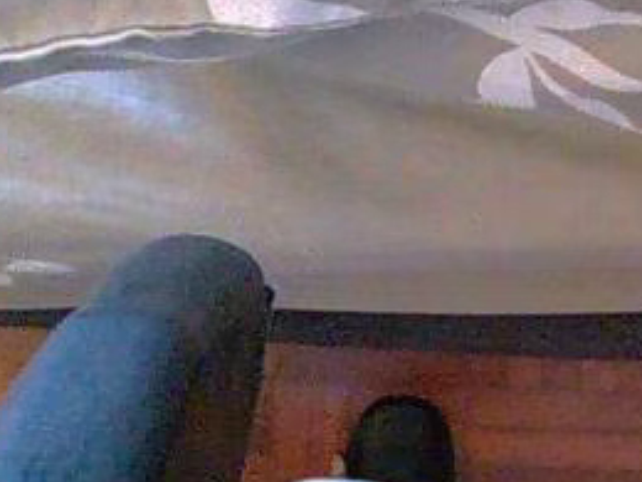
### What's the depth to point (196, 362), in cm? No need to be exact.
About 8 cm.

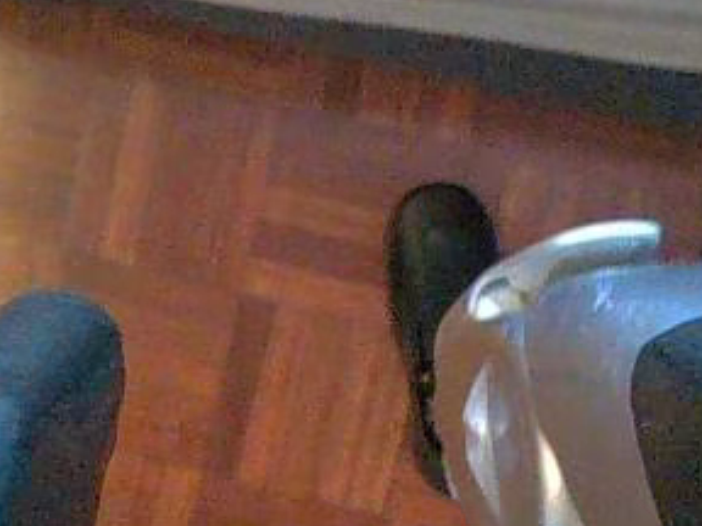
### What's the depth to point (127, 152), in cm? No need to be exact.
About 67 cm.

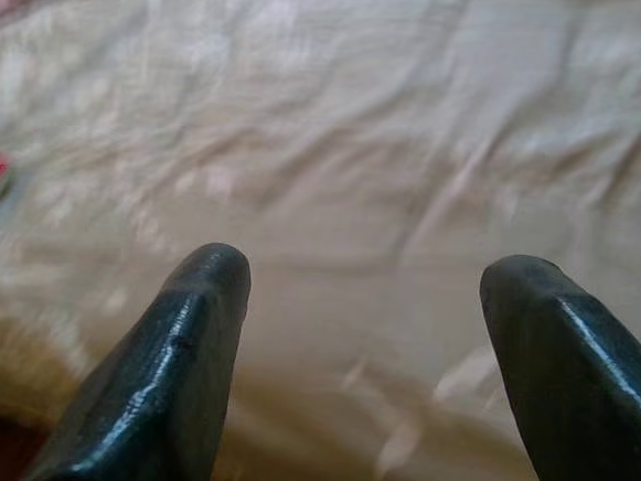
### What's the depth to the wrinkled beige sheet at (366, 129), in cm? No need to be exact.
About 48 cm.

